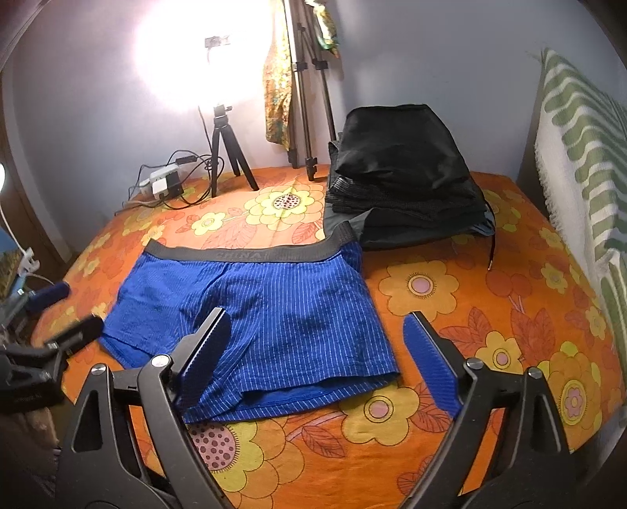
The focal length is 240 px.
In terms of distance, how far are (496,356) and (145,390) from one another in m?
0.296

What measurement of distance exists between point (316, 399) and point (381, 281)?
0.529 feet

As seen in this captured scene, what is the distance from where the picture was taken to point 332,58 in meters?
0.399

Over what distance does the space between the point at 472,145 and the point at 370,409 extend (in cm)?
61.5

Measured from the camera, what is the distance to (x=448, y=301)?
0.832 feet

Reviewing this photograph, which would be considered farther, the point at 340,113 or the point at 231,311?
the point at 340,113

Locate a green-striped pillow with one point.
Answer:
(580, 165)

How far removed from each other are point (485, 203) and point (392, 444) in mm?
394

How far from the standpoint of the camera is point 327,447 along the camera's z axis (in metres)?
0.154

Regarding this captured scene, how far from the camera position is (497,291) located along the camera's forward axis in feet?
0.819

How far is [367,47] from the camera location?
374 mm

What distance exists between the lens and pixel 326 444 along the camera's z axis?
157mm

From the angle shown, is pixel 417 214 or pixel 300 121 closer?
pixel 417 214

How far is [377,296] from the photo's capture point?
0.274 m

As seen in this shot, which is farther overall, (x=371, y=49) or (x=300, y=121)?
(x=300, y=121)

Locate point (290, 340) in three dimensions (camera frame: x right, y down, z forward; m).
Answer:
(-0.024, 0.097, 0.237)

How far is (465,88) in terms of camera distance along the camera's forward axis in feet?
1.270

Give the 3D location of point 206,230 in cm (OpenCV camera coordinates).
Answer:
(-19.9, -3.1, 41.5)
